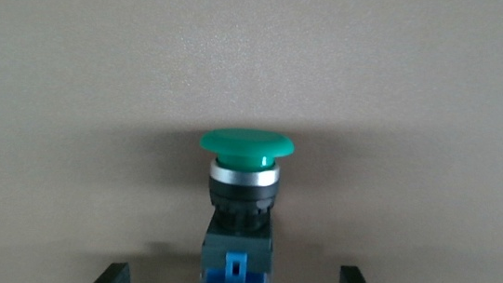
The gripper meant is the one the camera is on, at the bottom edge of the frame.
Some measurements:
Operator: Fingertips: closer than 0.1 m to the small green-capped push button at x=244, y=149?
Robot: Yes.
